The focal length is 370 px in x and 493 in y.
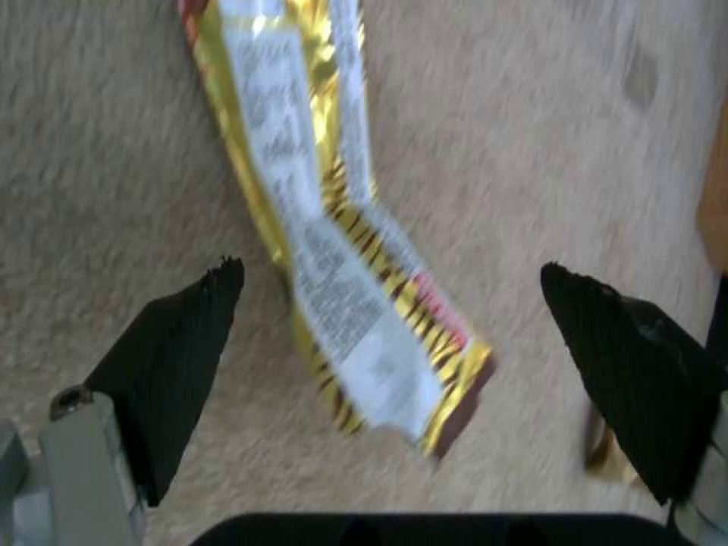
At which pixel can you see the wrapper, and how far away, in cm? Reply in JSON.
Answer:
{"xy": [341, 228], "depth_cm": 14.5}

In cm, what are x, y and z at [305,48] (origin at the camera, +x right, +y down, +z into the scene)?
(-2.2, -6.2, 13.3)

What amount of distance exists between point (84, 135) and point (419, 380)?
4.90 inches

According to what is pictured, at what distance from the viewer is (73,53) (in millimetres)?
104

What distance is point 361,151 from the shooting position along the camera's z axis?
15.6cm

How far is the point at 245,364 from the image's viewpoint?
151 millimetres

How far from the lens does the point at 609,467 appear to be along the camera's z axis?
41.2 centimetres

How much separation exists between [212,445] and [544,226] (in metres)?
0.263

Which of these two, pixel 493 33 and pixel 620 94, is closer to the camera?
pixel 493 33

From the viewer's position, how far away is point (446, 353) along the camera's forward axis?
0.481 feet

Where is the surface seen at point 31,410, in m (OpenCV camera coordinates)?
(-0.101, 0.031, 0.110)

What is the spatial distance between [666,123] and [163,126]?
0.559 m

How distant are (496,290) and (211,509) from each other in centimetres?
20.2

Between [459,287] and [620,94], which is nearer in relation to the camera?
[459,287]

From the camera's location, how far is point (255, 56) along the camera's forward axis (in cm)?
12.4

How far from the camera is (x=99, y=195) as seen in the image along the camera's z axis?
112 mm

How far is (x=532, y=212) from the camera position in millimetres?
277
